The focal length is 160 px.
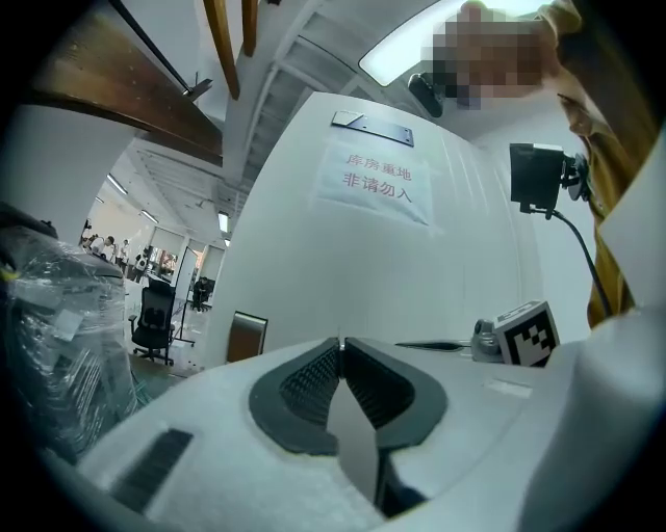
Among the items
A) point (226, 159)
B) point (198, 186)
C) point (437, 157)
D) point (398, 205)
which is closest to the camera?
point (398, 205)

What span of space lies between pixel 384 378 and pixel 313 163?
45.2 cm

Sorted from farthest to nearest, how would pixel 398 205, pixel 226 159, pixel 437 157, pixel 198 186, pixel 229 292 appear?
pixel 198 186
pixel 226 159
pixel 437 157
pixel 398 205
pixel 229 292

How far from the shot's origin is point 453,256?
350 millimetres

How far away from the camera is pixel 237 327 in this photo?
0.881 ft

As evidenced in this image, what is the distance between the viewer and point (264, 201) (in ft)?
1.109

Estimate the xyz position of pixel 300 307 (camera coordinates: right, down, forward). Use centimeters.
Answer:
(-6.7, 8.2, 29.7)

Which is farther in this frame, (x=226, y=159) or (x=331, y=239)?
(x=226, y=159)

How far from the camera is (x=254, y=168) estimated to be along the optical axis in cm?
170.8

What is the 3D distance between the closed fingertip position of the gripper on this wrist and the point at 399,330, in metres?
0.245

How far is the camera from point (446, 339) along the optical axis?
0.995 ft

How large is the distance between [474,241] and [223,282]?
654 millimetres

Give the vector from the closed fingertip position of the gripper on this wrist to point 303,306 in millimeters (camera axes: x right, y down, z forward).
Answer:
(-69, 26, 188)

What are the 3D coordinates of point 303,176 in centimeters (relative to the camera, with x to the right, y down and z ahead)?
(-7.8, -22.4, 35.9)

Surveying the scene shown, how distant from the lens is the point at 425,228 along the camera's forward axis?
14.10 inches

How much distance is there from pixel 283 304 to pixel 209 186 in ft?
8.814

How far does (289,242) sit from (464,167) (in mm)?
683

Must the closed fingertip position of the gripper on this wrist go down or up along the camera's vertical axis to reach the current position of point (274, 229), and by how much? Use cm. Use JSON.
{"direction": "up", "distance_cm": 13.2}

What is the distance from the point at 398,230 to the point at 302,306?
0.272m

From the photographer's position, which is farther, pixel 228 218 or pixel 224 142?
pixel 228 218

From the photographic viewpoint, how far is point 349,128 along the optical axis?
0.413 metres

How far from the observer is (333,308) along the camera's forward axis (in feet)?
0.990

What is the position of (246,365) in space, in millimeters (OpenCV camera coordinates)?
(-47, 54, 69)

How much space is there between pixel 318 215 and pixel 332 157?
0.189 meters

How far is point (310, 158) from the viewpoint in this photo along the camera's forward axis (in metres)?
0.373

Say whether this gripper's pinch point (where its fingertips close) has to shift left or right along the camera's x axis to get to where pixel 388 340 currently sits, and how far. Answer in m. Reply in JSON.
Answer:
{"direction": "right", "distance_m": 0.103}

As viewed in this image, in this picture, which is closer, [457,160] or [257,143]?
[457,160]
